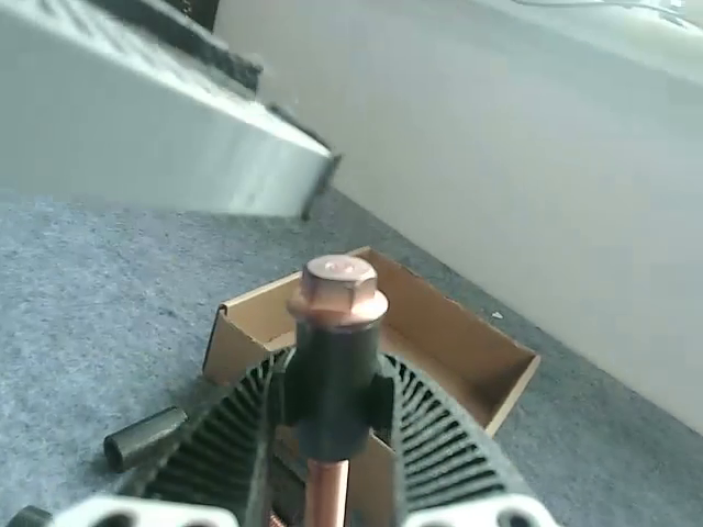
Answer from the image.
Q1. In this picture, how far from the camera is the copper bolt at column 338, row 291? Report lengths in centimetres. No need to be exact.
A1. About 10 cm.

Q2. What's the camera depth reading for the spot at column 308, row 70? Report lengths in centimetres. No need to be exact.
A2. Maybe 60 cm.

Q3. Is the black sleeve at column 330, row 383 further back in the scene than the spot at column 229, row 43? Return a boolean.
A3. False

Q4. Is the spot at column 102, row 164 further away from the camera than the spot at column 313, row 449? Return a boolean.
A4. False

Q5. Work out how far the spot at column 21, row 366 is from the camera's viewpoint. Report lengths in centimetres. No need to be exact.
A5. 25 cm or so.

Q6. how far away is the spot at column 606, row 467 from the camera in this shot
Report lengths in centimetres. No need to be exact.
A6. Around 34 cm.

